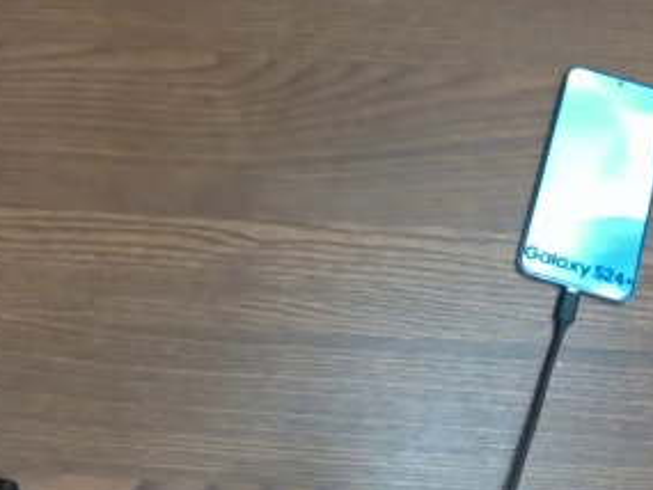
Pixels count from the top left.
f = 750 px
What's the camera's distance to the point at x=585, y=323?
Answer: 45.5 centimetres.
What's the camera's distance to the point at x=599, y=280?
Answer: 45.6 centimetres.
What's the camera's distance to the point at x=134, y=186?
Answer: 49.3 centimetres.
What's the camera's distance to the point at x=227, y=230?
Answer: 48.2 centimetres.
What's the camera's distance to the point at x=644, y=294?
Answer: 46.0 centimetres.
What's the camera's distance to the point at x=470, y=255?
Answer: 47.2 centimetres.
